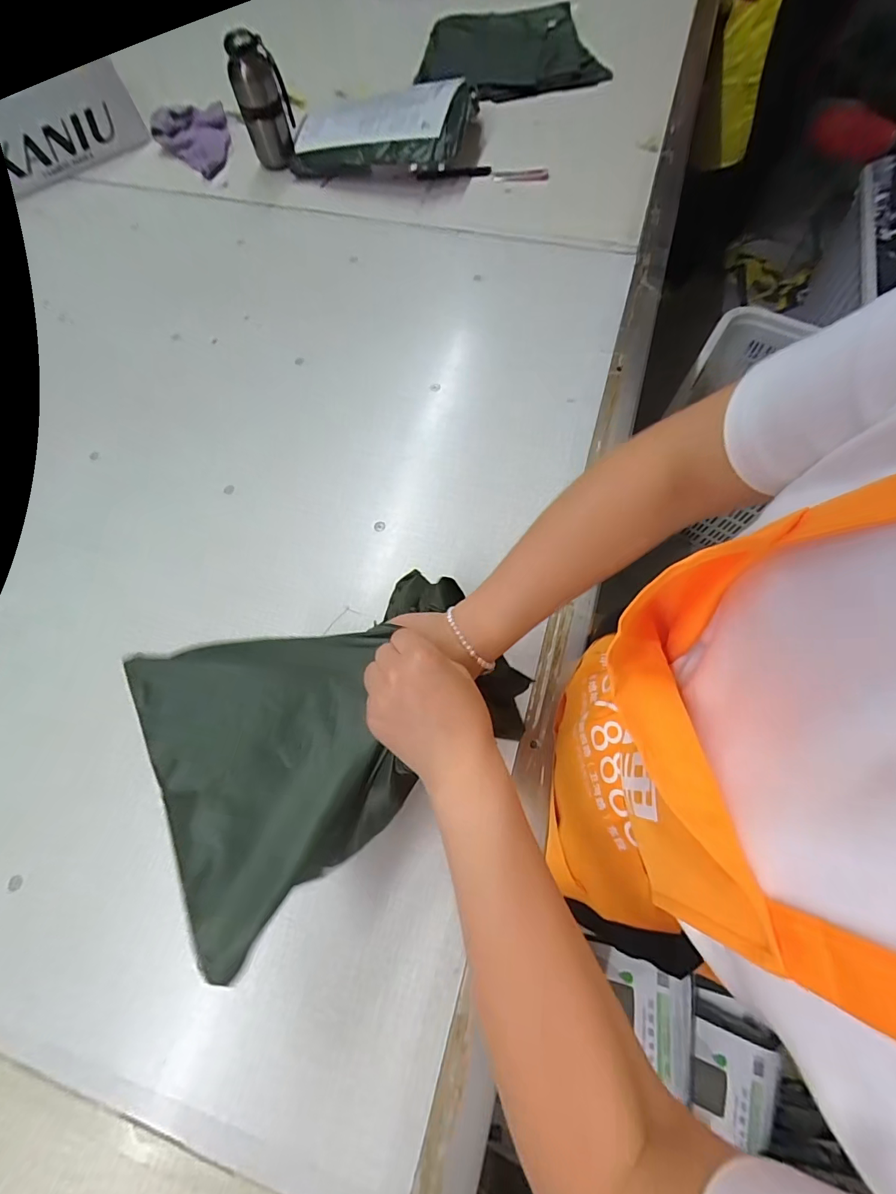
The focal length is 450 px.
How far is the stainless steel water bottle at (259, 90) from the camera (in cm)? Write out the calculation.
Endpoints: (236, 28), (286, 169)
Physical size ≈ 27.5 cm
Size in the image = √((286 - 236)² + (169 - 28)²) = 150 px
Distance from the camera = focal length · physical size / size in the image = 450 · 27.5 / 150 = 82.5 cm
